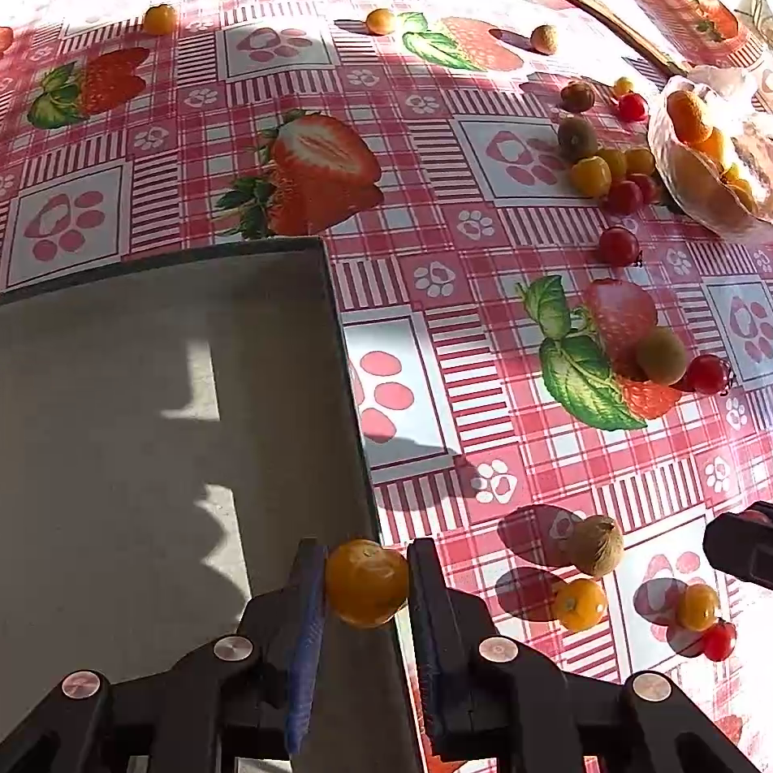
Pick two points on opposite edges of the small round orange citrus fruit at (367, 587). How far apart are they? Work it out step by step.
Actual span ≈ 2.2 cm
Endpoints: (367, 539), (367, 628)
Apparent span = 628 − 539 = 89 px
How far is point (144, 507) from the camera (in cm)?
18.2
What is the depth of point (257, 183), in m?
0.228
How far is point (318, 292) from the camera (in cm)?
20.2
